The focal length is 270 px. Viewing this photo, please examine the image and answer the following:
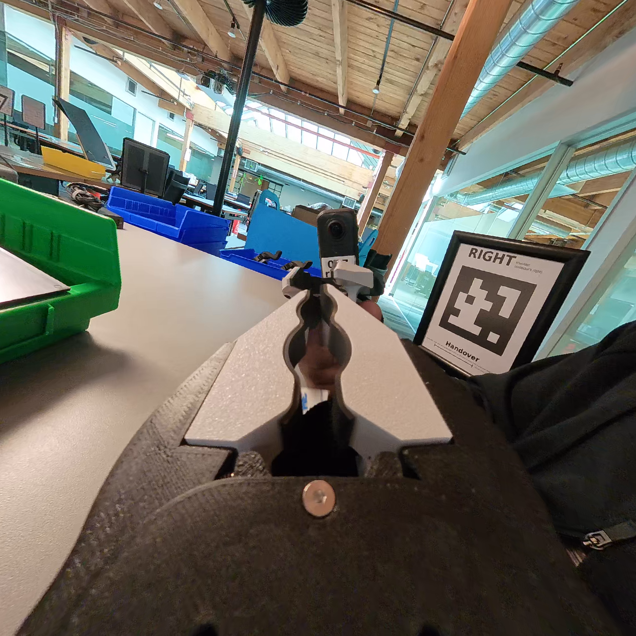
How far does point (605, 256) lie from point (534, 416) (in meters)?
2.028

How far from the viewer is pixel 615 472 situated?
0.209 metres

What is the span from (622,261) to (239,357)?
240.4 cm

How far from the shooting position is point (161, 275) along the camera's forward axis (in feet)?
1.400

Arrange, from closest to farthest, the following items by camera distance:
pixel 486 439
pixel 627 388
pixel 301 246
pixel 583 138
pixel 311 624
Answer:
1. pixel 311 624
2. pixel 486 439
3. pixel 627 388
4. pixel 301 246
5. pixel 583 138

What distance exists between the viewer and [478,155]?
13.731ft

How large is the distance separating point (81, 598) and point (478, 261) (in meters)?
0.678

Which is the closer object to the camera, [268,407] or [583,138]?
[268,407]

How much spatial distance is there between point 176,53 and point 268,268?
22.613ft

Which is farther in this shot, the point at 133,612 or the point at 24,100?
the point at 24,100

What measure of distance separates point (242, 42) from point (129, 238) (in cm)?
623.1

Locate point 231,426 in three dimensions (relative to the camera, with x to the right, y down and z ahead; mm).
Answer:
(-22, 27, 67)

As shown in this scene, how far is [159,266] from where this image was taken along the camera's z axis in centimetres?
46.0

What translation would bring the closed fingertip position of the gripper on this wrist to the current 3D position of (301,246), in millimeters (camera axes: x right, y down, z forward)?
(-54, -218, 721)

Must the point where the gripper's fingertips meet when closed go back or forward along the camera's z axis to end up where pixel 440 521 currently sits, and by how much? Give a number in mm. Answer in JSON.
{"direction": "back", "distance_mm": 105}

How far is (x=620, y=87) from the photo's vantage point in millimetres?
1953

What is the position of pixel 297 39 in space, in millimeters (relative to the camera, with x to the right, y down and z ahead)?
(-317, -4274, 4091)

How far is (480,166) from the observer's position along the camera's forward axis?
3958mm

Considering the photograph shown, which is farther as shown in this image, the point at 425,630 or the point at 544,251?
the point at 544,251

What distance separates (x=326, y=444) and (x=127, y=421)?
0.454 feet

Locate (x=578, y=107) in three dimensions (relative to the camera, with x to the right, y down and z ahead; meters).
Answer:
(2.270, -1.835, 2.322)

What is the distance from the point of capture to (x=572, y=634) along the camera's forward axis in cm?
3.6

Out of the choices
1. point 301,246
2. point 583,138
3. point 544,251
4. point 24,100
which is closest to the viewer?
point 544,251

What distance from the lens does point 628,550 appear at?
17.4cm

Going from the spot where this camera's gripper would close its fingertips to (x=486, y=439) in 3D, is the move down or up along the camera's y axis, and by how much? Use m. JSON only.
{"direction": "down", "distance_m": 0.045}

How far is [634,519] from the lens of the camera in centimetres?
18.3

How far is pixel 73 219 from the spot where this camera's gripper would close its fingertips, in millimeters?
223
